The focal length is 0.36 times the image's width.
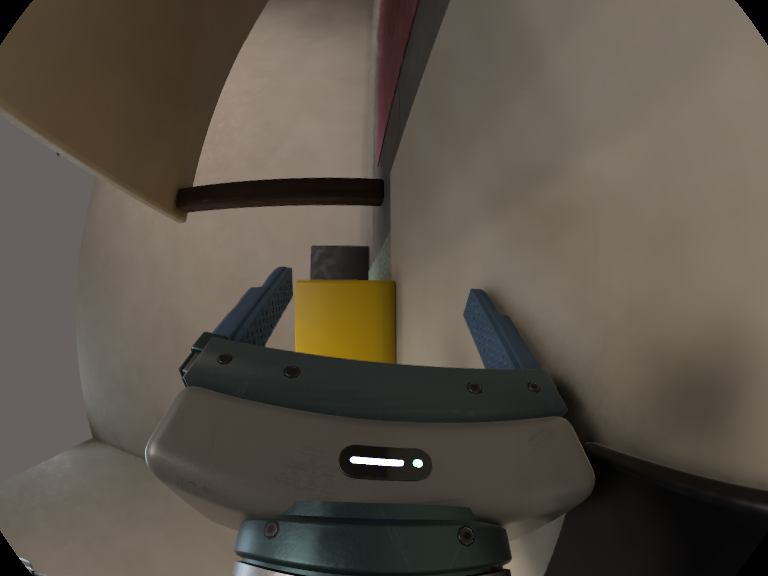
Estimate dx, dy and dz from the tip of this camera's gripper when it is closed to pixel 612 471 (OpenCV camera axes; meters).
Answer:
(0.072, 0.054, -0.115)

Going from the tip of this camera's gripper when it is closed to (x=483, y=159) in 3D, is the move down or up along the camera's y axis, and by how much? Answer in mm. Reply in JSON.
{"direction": "up", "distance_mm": 86}

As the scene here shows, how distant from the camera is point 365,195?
0.728 meters

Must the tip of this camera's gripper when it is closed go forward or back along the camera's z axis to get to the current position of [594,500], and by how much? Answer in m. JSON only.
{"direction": "back", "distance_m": 0.113}

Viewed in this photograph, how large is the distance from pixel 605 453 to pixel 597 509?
0.021m

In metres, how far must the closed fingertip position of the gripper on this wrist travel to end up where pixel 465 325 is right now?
0.073

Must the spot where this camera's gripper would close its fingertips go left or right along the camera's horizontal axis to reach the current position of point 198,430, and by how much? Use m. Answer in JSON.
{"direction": "left", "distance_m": 0.039}

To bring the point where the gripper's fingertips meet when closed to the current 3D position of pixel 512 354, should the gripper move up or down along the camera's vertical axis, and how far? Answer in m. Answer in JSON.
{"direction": "down", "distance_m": 0.026}

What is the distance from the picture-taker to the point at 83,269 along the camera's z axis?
126.6 centimetres

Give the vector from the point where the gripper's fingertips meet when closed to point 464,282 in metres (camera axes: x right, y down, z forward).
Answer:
(0.062, -0.007, 0.033)

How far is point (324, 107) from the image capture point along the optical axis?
5.290ft

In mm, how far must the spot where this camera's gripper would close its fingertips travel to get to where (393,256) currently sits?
370

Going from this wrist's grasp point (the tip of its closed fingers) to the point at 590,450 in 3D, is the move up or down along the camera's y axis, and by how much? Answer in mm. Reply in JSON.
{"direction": "down", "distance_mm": 52}

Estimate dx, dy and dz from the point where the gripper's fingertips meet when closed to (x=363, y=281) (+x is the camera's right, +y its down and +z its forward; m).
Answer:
(-0.034, -0.014, 0.317)

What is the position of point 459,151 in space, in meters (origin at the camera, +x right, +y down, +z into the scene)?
(0.060, -0.109, 0.195)

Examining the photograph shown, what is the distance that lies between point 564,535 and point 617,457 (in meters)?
0.043

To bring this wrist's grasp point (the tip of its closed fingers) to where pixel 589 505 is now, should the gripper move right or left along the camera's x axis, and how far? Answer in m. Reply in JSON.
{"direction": "right", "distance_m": 0.071}

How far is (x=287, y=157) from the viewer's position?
61.17 inches

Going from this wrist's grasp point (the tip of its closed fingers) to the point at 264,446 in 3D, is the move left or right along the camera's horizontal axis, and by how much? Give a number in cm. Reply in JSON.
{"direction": "left", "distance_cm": 2.3}
